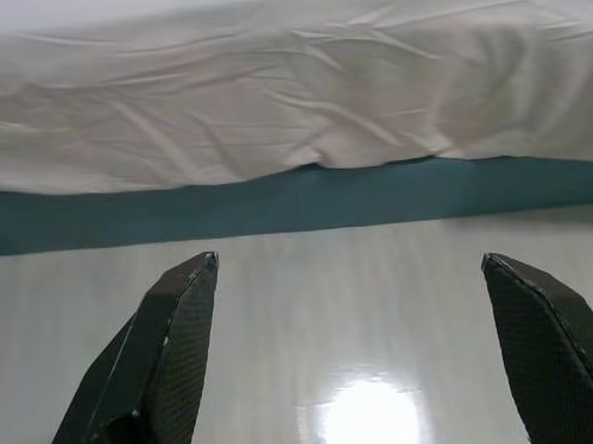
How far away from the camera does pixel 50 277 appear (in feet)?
2.647

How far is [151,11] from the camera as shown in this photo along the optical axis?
44.5cm

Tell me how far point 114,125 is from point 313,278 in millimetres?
411

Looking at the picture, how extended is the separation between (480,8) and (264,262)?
502 millimetres

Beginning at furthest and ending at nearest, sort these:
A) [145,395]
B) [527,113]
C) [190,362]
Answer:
[527,113] → [190,362] → [145,395]

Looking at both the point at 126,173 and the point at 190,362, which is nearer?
the point at 190,362

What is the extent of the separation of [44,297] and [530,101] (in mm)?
765

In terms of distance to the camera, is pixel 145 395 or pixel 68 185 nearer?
pixel 145 395

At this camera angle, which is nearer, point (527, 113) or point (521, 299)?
point (521, 299)

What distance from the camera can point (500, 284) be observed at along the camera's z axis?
0.102 metres

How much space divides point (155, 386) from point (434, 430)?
0.726 meters

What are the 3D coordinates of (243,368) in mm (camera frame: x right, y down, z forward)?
(-78, 219, 734)

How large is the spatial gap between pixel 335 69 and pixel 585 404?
0.457 m

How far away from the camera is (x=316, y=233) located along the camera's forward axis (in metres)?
0.842

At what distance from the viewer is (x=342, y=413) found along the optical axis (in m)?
0.712

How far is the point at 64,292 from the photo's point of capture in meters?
0.794

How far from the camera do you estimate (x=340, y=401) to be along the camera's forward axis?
718 mm

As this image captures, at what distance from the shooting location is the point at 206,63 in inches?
18.50

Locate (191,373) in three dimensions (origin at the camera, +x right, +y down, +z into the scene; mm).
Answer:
(-19, 28, 91)

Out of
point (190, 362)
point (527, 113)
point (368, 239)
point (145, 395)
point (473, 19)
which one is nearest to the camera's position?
point (145, 395)

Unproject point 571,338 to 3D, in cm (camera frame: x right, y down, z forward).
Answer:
(4.3, 1.8, 7.6)

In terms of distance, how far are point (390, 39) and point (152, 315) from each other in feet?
1.470

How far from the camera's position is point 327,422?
705 millimetres
